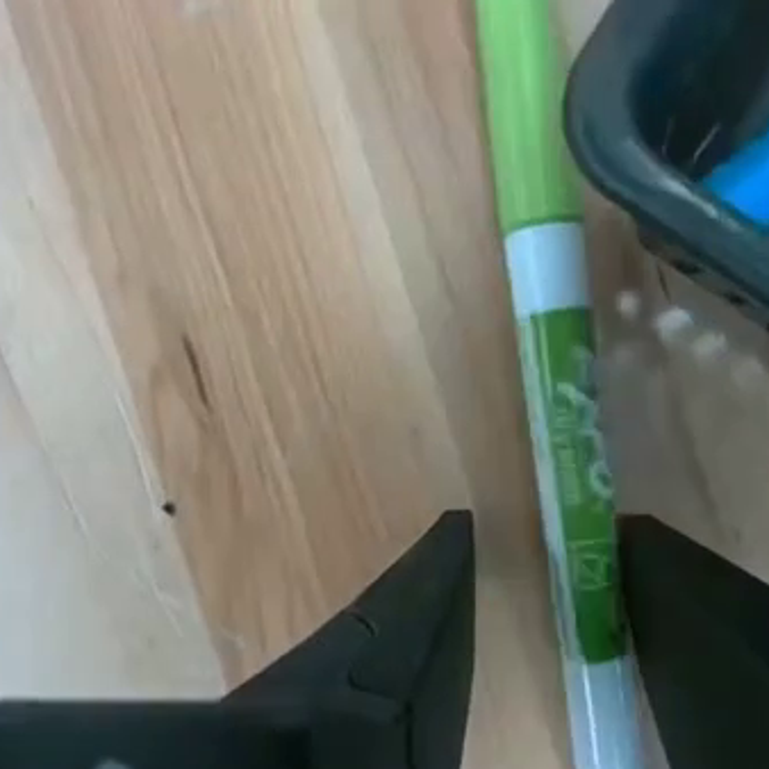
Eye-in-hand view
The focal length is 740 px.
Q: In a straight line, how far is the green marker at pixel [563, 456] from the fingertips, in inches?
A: Something like 0.7 in.
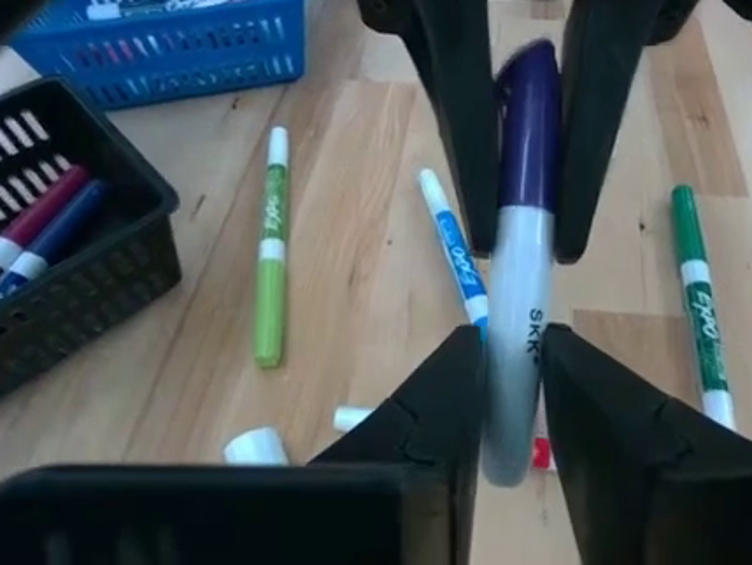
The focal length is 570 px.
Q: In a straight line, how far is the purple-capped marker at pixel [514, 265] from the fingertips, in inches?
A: Something like 0.7 in.
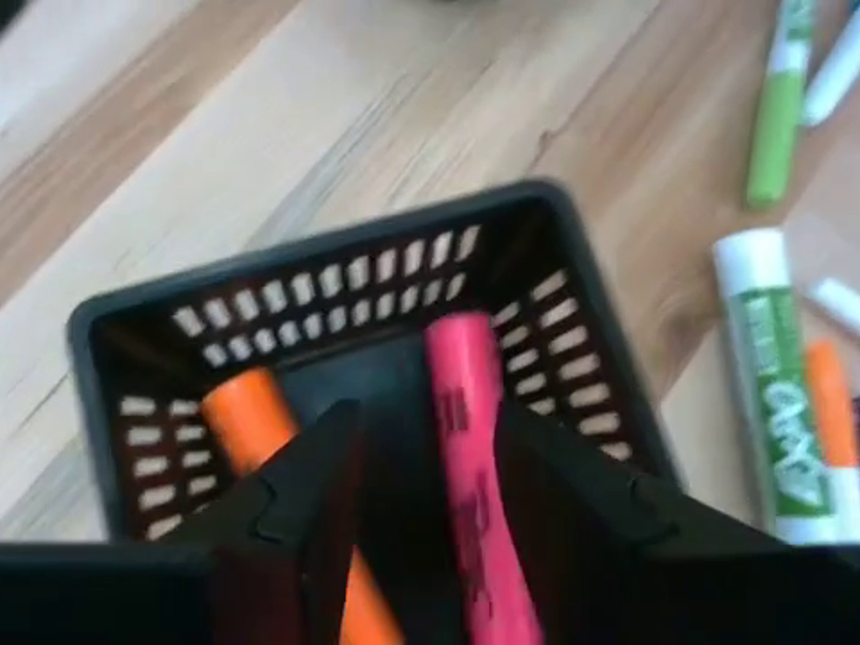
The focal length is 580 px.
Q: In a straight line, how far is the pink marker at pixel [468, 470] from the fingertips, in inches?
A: Something like 1.4 in.
